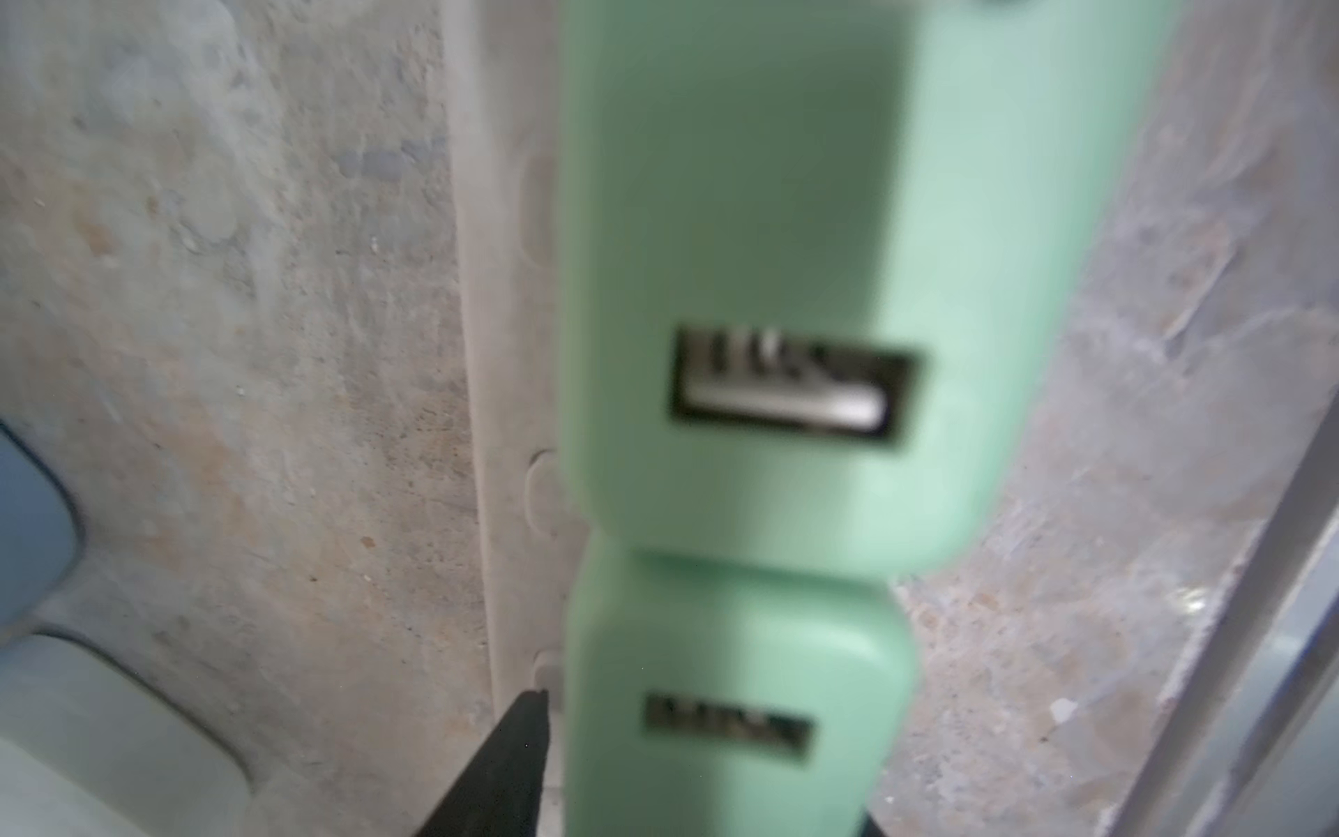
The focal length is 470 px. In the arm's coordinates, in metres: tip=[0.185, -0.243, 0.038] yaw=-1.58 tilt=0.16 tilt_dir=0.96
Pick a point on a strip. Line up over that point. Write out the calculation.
Strip: pixel (508, 363)
Where the gripper would land: (658, 596)
Error right in the image: about -0.023 m
Error up in the image: about 0.066 m
Image right, in the arm's axes = (cos(yaw), sin(yaw)) = (cos(-1.58), sin(-1.58)) = (-0.009, -1.000)
Image up, in the arm's axes = (-sin(yaw), cos(yaw)) = (1.000, -0.009)
Move = error right * image right + error up * image up = -0.023 * (-0.009, -1.000) + 0.066 * (1.000, -0.009) = (0.066, 0.022) m
New position = tip + move = (0.185, -0.243) + (0.066, 0.022) = (0.251, -0.221) m
Length of the move = sqrt(0.066^2 + 0.022^2) = 0.070 m
Already lined up (within 0.02 m)? 0.070 >= 0.02, so no
